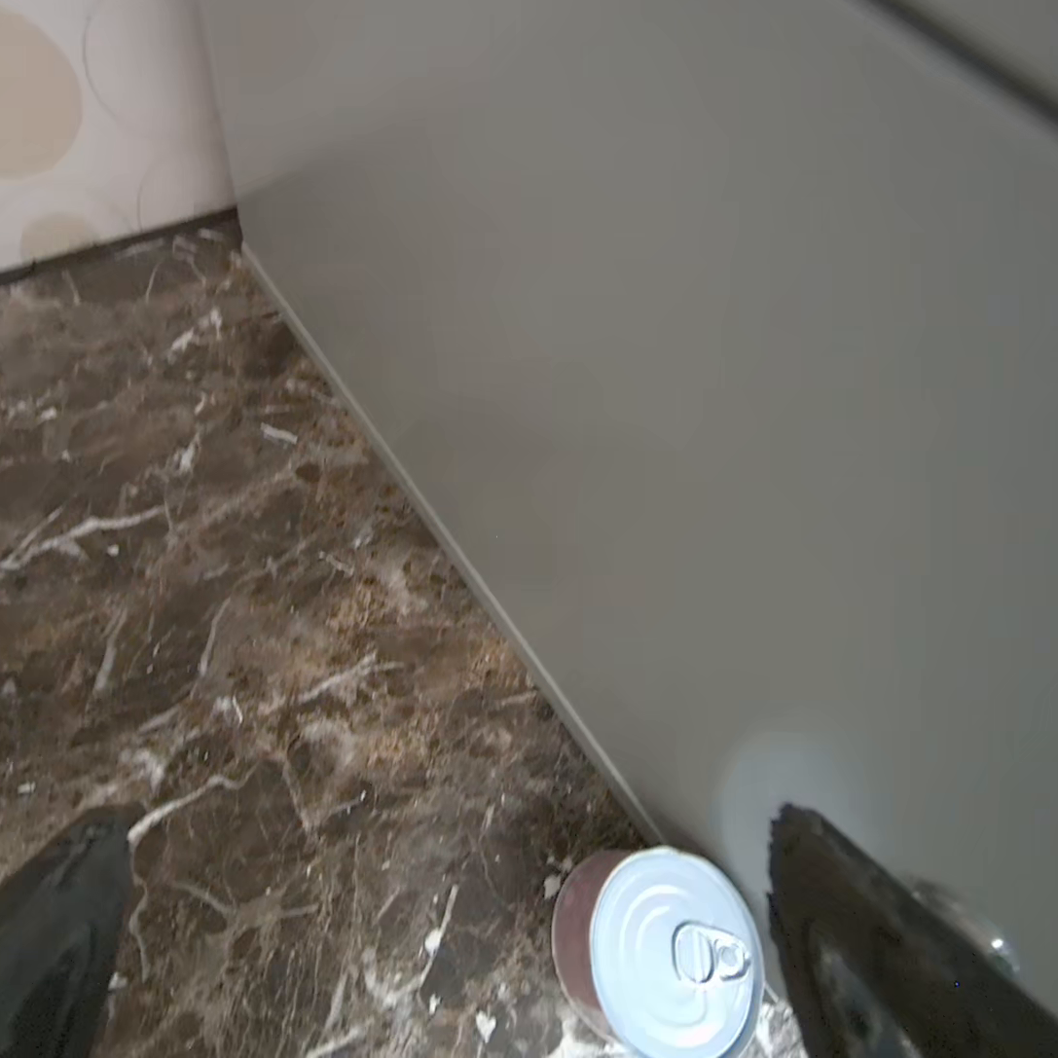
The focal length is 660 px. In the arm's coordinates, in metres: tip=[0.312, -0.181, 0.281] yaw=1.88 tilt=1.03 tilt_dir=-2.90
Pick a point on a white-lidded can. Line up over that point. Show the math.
White-lidded can: at (656, 942)
Going straight down, the gripper lands at: (386, 895)
Offset right in the picture ≈ 0.112 m
Offset up in the picture ≈ -0.018 m
Picture right, in the arm's axes = (cos(yaw), sin(yaw)) = (cos(1.88), sin(1.88)) = (-0.304, 0.953)
Picture up, in the arm's axes = (-sin(yaw), cos(yaw)) = (-0.953, -0.304)
Move = offset right × picture right + offset up × picture up = 0.112 × (-0.304, 0.953) + (-0.018) × (-0.953, -0.304) = (-0.017, 0.112) m
Goal = tip + move = (0.312, -0.181) + (-0.017, 0.112) = (0.295, -0.069) m
Length of the move = √((-0.017)² + 0.112²) = 0.113 m
Lined up before the move (within 0.02 m)? 0.113 ≥ 0.02, so no
